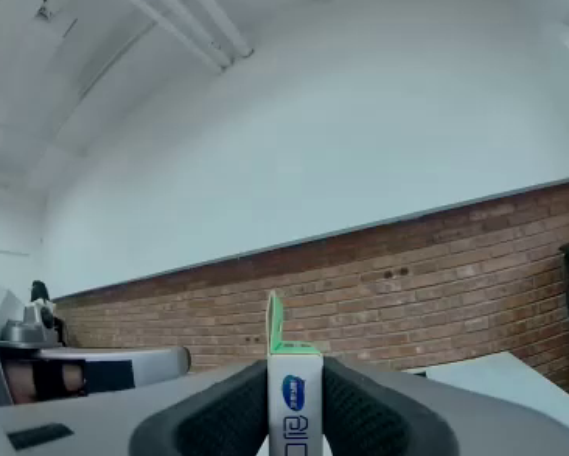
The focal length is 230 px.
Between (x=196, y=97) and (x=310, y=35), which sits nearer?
(x=310, y=35)

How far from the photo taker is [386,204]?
891mm

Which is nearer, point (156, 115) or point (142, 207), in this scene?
point (142, 207)

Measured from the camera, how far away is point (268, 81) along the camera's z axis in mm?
1279

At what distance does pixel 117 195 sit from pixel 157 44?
1.23m

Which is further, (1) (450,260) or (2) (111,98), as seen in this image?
(2) (111,98)

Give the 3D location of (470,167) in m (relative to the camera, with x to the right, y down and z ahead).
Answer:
(0.737, -0.256, 0.772)

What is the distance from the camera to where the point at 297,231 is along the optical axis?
1.03m

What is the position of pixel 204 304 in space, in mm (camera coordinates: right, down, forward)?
(-484, 450, 1332)

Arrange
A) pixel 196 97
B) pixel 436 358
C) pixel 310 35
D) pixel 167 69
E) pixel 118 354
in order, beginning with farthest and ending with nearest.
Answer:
pixel 167 69 > pixel 196 97 > pixel 310 35 > pixel 436 358 > pixel 118 354

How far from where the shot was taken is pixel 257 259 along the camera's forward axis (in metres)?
1.24

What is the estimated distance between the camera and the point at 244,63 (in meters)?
1.40

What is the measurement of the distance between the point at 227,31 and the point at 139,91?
1.12 meters

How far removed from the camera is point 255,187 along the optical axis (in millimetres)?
1162

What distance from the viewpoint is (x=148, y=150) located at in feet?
5.37

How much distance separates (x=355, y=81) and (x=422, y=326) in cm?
119.4

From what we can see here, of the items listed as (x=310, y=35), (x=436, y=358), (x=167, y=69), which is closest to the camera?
(x=436, y=358)

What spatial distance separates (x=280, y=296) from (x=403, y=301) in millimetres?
585

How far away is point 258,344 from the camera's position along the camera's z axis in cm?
114.0

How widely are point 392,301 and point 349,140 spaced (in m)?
0.74

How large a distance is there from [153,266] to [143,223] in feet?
1.07

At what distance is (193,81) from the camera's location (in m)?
1.59

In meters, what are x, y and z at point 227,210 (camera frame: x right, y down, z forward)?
(-0.294, -0.090, 1.206)
